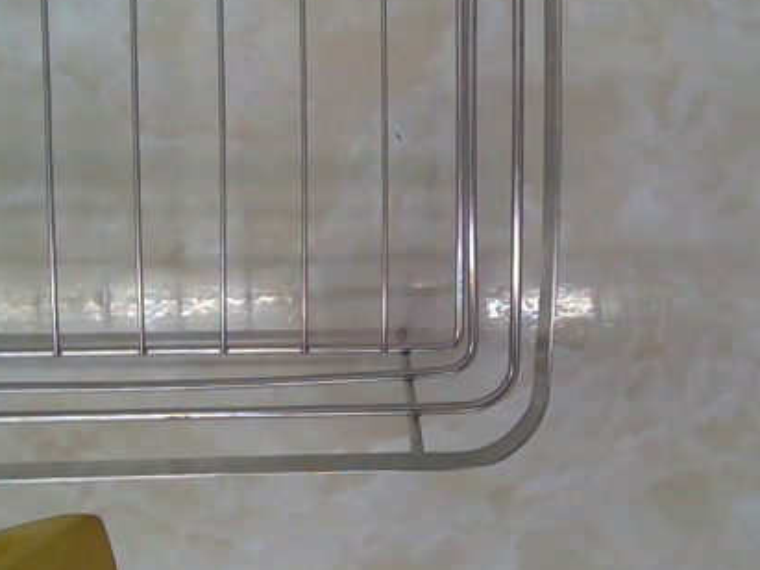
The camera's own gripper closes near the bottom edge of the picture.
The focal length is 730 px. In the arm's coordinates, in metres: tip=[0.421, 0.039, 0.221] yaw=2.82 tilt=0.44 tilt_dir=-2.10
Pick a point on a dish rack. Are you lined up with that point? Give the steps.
Dish rack: pixel (217, 134)
Spot straight below the gripper: (417, 350)
Error right in the image ≈ -0.080 m
Error up in the image ≈ 0.087 m
Image right, in the arm's axes = (cos(yaw), sin(yaw)) = (cos(2.82), sin(2.82)) = (-0.949, 0.316)
Image up, in the arm's axes = (-sin(yaw), cos(yaw)) = (-0.316, -0.949)
Move = error right · image right + error up · image up = -0.080 · (-0.949, 0.316) + 0.087 · (-0.316, -0.949) = (0.048, -0.108) m
Target = tip + move = (0.421, 0.039) + (0.048, -0.108) = (0.469, -0.069) m
Length of the move = √(0.048² + (-0.108)²) = 0.118 m
Lined up (within 0.02 m)? 0.118 ≥ 0.02, so no
